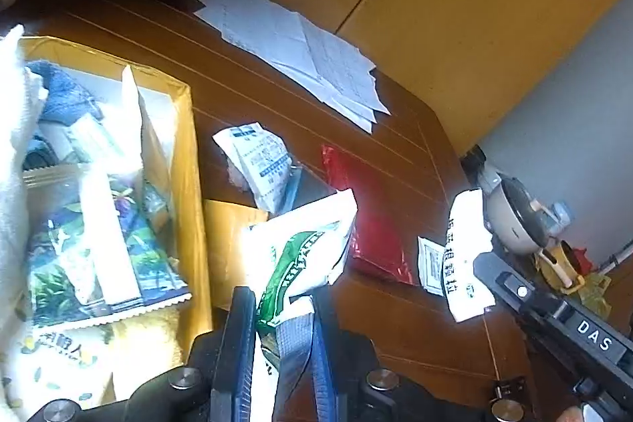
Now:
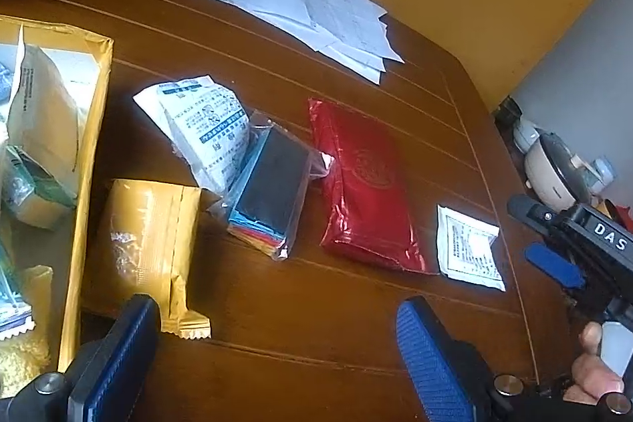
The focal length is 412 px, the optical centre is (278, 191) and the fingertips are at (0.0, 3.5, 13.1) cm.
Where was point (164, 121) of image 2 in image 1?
[236, 158]
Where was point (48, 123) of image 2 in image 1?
[151, 151]
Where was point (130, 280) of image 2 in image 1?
[220, 277]
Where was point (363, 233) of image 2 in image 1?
[369, 252]
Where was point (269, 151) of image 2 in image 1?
[304, 186]
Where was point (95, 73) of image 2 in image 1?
[173, 112]
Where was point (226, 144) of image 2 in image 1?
[277, 179]
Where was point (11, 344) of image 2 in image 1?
[161, 314]
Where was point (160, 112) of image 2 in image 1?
[233, 151]
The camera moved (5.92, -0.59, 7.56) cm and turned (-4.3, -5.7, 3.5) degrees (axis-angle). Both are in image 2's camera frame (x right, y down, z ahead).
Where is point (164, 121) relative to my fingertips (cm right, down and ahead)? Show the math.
Match in image 1: (236, 158)
Lens distortion: small
With the camera's turn undone = (236, 158) rotated by (4.3, 5.7, -3.5) degrees = (274, 128)
Parallax in x = 274 - 164 = 110 px
Pixels from centre = 274 - 278 = -4 px
Depth = (focal length · move right - pixels from centre · move ahead) / parallax = (412 · 5.92 - (-4) · 7.56) / 110 = (2439.04 - (-30.24)) / 110 = 2469.28 / 110 = 22.4 cm
Right of the camera ≈ -6.5 cm
Down from the camera ≈ -4.0 cm
Offset = (right, down, depth) - fingertips = (-6.5, -4.0, 22.4) - (0.0, 3.5, 13.1) = (-6.5, -7.5, 9.3) cm
Between the fingers? no
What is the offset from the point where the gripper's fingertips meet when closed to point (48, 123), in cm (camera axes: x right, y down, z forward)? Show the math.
Match in image 1: (151, 151)
Lens distortion: too large to triangulate
Depth ≈ 18.1 cm
Right of the camera ≈ -11.5 cm
Down from the camera ≈ -3.4 cm
Offset = (right, down, depth) - fingertips = (-11.5, -3.4, 18.1) - (0.0, 3.5, 13.1) = (-11.5, -6.9, 5.0) cm
Between the fingers? no
